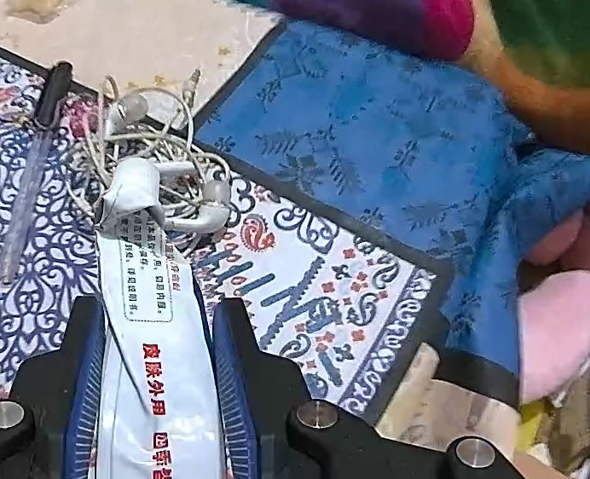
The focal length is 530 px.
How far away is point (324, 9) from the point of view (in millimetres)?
319

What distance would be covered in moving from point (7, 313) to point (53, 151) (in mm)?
85

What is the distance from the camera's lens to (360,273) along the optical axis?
0.21 m

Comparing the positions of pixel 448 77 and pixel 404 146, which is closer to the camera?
pixel 404 146

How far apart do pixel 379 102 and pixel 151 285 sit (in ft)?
0.56

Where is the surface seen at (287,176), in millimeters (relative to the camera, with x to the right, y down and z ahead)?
(-3, -27, 229)

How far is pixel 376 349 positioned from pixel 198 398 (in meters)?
0.10

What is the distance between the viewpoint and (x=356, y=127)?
24.5 cm

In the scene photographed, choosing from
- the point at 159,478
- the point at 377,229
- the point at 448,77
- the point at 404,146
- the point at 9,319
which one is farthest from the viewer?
the point at 448,77

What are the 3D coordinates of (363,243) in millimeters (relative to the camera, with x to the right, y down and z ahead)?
(28, 2, 214)

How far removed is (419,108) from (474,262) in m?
0.08

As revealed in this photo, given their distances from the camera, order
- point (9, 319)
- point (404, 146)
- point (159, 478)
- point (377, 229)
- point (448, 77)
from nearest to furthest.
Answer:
1. point (159, 478)
2. point (9, 319)
3. point (377, 229)
4. point (404, 146)
5. point (448, 77)

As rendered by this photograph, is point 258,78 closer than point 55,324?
No

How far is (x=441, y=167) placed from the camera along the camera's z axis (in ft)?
0.78

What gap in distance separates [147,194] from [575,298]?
254 mm

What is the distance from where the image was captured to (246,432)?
81 mm

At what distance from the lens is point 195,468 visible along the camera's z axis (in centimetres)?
10.4

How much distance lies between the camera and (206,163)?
0.23 m

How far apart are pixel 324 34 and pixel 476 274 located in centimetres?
15.1

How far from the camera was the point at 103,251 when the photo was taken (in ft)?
0.40

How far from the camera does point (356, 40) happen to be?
277mm

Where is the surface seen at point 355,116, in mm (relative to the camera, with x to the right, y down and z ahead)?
(30, -58, 248)
